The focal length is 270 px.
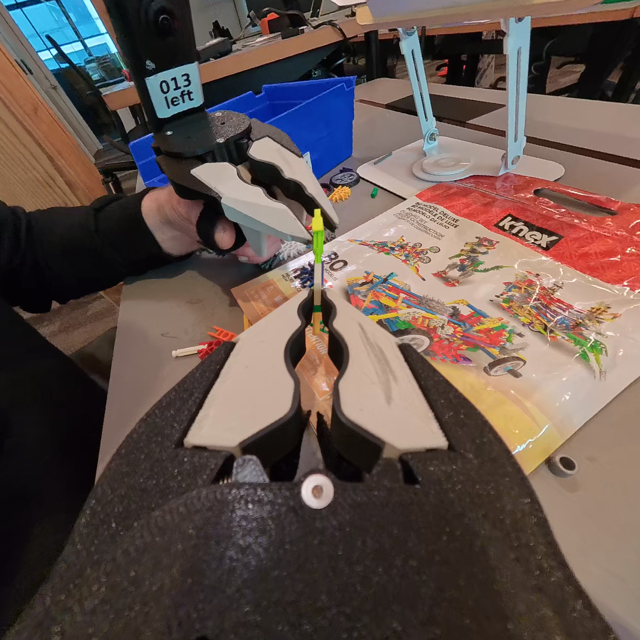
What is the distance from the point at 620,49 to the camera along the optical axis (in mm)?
1339

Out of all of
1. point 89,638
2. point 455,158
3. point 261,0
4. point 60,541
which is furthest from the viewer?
point 261,0

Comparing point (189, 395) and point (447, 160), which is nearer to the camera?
point (189, 395)

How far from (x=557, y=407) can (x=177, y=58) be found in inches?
12.59

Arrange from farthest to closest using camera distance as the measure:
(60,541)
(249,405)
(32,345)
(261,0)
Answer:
(261,0) → (32,345) → (60,541) → (249,405)

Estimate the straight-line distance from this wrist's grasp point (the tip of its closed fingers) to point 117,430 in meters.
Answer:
0.192

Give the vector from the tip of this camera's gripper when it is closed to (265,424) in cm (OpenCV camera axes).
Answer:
(-1.4, 4.1, -8.5)

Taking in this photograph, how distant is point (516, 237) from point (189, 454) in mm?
310

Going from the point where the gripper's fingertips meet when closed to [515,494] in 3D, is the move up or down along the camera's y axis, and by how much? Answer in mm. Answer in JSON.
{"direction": "down", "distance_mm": 51}

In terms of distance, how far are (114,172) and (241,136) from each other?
48.5 centimetres

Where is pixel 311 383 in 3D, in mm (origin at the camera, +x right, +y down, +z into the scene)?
(-6, 44, 185)

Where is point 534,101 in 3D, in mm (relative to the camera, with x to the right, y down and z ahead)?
(378, -386, 474)

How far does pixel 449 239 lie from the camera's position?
0.892ft

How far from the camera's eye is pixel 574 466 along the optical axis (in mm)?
134

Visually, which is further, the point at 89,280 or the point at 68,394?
the point at 89,280

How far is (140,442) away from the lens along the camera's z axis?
6.4 cm

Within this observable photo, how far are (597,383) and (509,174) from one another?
278 mm

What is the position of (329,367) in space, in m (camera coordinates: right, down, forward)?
(0.007, 0.034, 0.189)

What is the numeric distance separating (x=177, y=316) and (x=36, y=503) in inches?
6.55

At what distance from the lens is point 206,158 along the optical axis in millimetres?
194

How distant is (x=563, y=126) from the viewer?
0.392m

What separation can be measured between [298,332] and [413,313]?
0.486 feet

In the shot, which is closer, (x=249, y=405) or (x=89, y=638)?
(x=89, y=638)

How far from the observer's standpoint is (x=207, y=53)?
742mm

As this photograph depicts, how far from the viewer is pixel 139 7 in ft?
0.484

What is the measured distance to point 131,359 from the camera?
252mm

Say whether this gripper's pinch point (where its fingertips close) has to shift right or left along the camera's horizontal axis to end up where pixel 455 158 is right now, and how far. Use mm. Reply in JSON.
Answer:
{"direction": "right", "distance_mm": 185}
